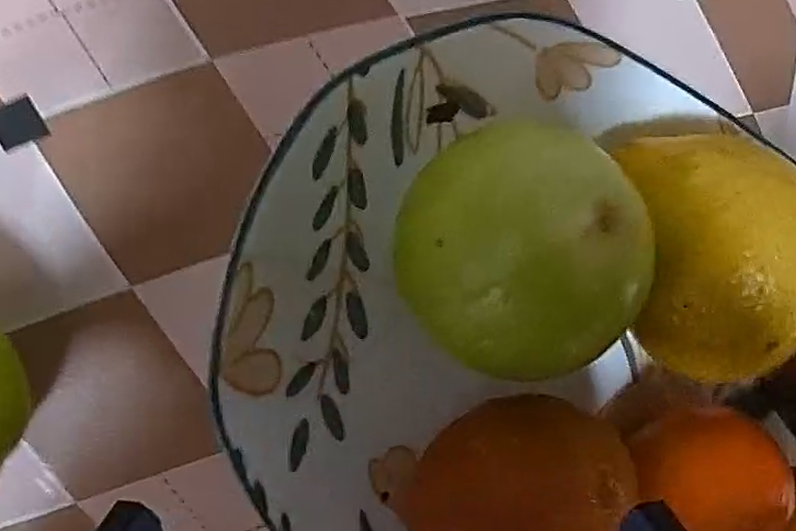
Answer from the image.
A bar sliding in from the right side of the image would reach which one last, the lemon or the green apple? The green apple
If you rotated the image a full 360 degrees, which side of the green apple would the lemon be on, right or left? Right
